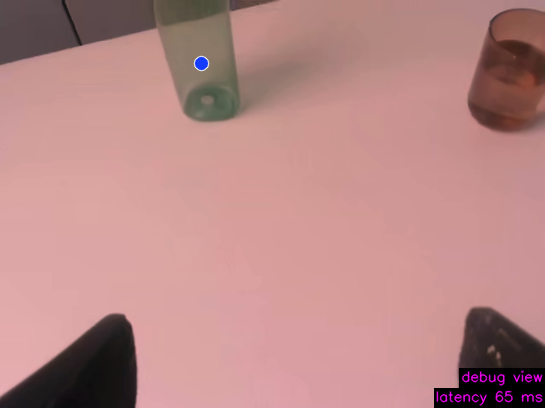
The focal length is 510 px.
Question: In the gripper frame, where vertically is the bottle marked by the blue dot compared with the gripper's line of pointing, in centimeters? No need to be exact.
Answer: Up: 1 centimeter

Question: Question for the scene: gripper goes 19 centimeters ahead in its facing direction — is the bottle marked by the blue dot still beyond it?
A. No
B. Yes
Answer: B

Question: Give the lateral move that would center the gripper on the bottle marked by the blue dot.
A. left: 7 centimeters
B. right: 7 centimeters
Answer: A

